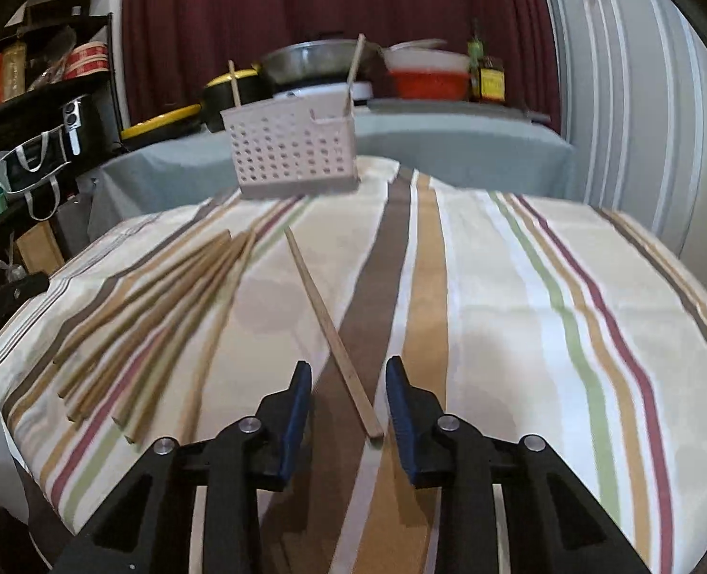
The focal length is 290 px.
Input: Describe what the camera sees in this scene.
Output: Several thin wooden sticks lie on a table covered with a striped cloth, with a perforated pale pink holder standing at the back. Behind it is another covered table with bowls, pans and bottles in front of a dark red curtain. Two black gripper fingers reach in from the bottom of the view.
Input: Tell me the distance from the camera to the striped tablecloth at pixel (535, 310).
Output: Approximately 16.5 centimetres
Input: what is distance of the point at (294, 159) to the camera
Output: Approximately 37.1 centimetres
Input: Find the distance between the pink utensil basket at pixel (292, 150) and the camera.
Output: Approximately 36.4 centimetres
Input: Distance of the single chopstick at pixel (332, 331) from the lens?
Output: Approximately 16.9 centimetres
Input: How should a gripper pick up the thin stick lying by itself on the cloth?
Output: Pinch it gently across its narrow width, near the middle.
